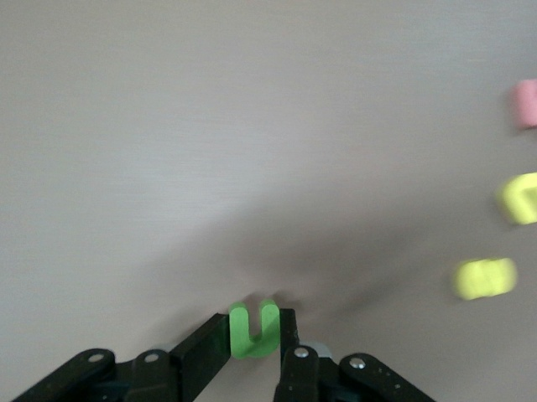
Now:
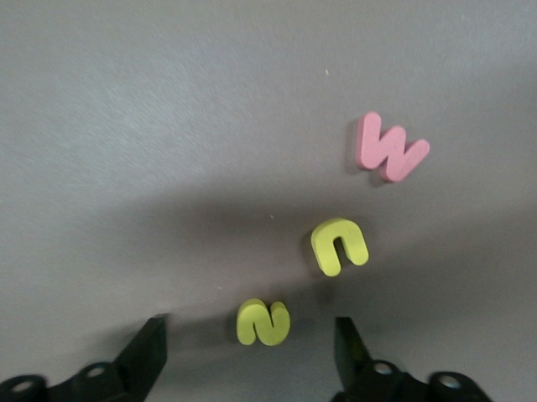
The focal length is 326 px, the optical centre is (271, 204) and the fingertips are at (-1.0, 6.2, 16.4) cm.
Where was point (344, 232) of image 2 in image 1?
[530, 184]
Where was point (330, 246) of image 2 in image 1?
[520, 199]
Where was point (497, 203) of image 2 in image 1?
out of view
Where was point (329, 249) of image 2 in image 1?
[520, 201]
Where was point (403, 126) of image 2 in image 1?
out of view
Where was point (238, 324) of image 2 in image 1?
[461, 284]
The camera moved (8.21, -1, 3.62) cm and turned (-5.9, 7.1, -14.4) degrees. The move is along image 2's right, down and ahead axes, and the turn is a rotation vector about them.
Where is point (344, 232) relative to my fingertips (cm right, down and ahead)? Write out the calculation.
In image 1: (530, 184)
Lens distortion: small
Without the rotation = (530, 184) rotated by (5.9, -7.1, 14.4) degrees = (472, 209)
Disparity in x = 472 - 344 = 128 px
Pixels from centre = 472 - 271 = 201 px
Depth = (focal length * move right - pixels from centre * move ahead) / disparity = (326 * 8.21 - 201 * 3.62) / 128 = (2676.46 - 727.62) / 128 = 1948.84 / 128 = 15.2 cm
Right of the camera = (x - centre x) * depth / focal length = (344 - 271) * 15.2 / 326 = 3.4 cm
Down from the camera = (y - centre y) * depth / focal length = (232 - 204) * 15.2 / 326 = 1.3 cm
From the fingertips = (right, down, depth) - fingertips = (3.4, 1.3, 15.2) - (-1.0, 6.2, 16.4) = (4.4, -4.9, -1.2) cm
If I closed now, would that point be between the fingertips? no
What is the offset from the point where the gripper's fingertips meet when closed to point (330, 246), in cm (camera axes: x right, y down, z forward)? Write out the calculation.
In image 1: (520, 199)
Lens distortion: small
Without the rotation = (520, 199) rotated by (5.9, -7.1, 14.4) degrees = (459, 220)
Disparity in x = 459 - 330 = 129 px
Pixels from centre = 459 - 271 = 188 px
Depth = (focal length * move right - pixels from centre * move ahead) / disparity = (326 * 8.21 - 188 * 3.62) / 129 = (2676.46 - 680.56) / 129 = 1995.9 / 129 = 15.5 cm
Right of the camera = (x - centre x) * depth / focal length = (330 - 271) * 15.5 / 326 = 2.8 cm
Down from the camera = (y - centre y) * depth / focal length = (246 - 204) * 15.5 / 326 = 2.0 cm
From the fingertips = (right, down, depth) - fingertips = (2.8, 2.0, 15.5) - (-1.0, 6.2, 16.4) = (3.8, -4.2, -0.9) cm
If I closed now, would that point be between the fingertips? no
